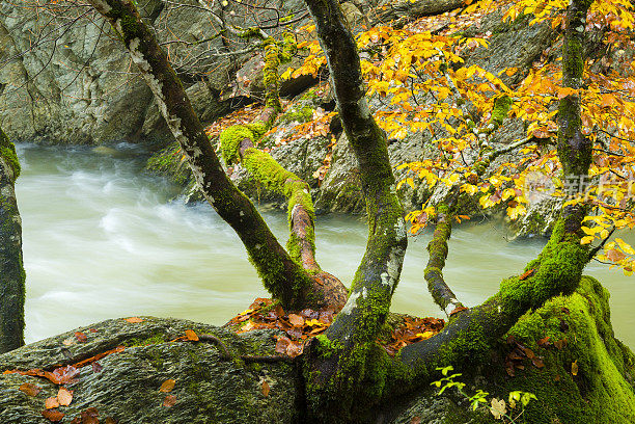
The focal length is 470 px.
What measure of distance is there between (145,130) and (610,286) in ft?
42.3

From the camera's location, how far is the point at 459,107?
521cm

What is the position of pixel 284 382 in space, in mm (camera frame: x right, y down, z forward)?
(-154, 820, 2301)

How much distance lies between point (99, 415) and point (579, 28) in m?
3.57

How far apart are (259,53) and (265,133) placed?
1.92m

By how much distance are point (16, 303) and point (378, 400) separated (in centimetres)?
242

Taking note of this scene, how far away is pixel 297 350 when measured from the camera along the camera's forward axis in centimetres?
245

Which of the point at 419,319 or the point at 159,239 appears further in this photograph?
the point at 159,239

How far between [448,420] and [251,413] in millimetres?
1044

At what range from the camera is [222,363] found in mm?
2182

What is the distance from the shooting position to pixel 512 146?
437 cm

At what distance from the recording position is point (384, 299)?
8.56 feet

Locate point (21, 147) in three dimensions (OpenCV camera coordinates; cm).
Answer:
(-908, -202, 1466)

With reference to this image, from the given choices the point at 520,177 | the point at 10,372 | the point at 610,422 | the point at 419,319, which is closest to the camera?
the point at 10,372

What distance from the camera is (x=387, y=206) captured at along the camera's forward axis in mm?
2850

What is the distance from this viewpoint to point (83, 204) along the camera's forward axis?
40.0 feet

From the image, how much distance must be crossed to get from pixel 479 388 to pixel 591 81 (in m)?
4.12

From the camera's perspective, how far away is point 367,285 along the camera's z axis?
265cm

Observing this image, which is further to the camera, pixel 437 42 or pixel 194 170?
pixel 437 42

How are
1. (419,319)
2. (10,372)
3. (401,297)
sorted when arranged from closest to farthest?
1. (10,372)
2. (419,319)
3. (401,297)

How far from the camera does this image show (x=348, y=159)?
33.9 feet

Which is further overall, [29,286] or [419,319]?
[29,286]

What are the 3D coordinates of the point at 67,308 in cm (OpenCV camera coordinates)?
(-369, 141, 718)
